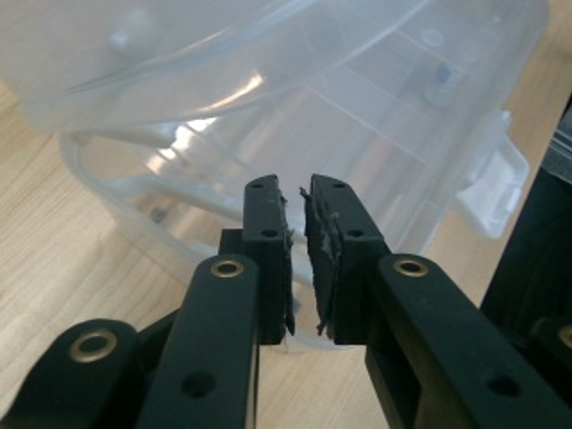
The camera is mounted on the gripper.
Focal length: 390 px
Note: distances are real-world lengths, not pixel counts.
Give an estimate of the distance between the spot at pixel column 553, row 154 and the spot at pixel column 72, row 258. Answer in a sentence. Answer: As the crow flies, the spot at pixel column 553, row 154 to the spot at pixel column 72, row 258 is 138.2 cm.
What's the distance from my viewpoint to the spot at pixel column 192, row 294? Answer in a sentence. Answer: Measured from the camera, the spot at pixel column 192, row 294 is 6.9 cm away.
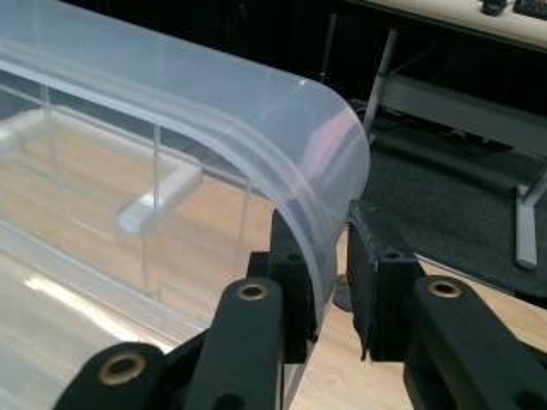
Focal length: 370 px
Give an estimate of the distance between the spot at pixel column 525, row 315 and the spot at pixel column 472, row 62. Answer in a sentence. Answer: As the crow flies, the spot at pixel column 525, row 315 to the spot at pixel column 472, row 62 is 150.6 cm.
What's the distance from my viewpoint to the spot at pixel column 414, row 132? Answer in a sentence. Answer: Measured from the camera, the spot at pixel column 414, row 132 is 189.6 cm away.
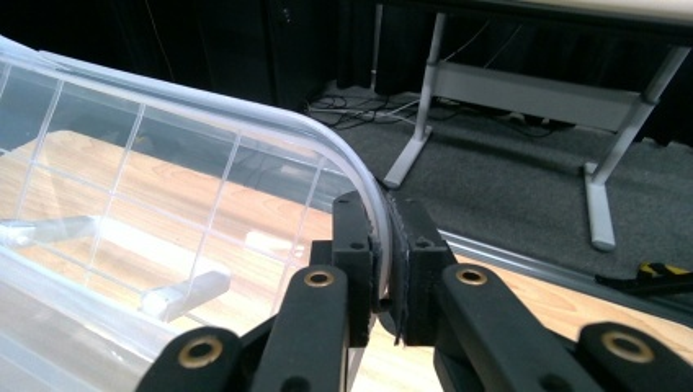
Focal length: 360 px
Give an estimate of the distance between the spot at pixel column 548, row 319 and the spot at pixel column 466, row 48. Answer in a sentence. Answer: As the crow flies, the spot at pixel column 548, row 319 to the spot at pixel column 466, row 48 is 150.8 cm.
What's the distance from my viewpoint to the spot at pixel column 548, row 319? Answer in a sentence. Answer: Measured from the camera, the spot at pixel column 548, row 319 is 30.9 cm away.
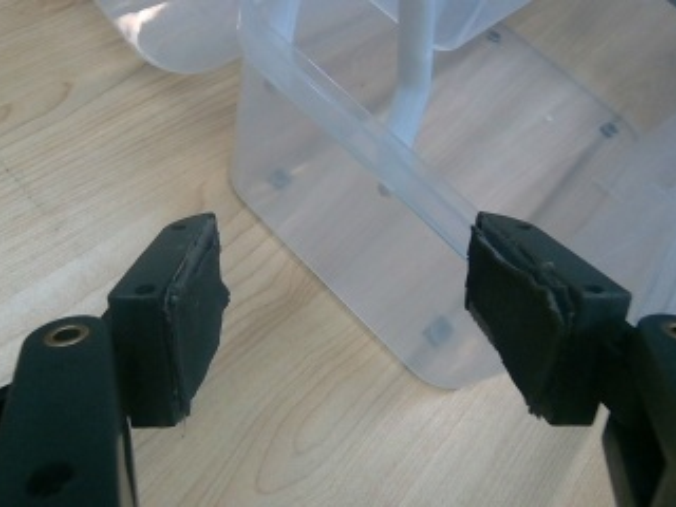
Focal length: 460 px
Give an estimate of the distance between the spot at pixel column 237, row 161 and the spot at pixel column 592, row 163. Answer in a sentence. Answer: As the crow flies, the spot at pixel column 237, row 161 to the spot at pixel column 592, row 163 is 26.8 cm.
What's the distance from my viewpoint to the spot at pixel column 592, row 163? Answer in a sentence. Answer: Measured from the camera, the spot at pixel column 592, row 163 is 34.7 cm away.
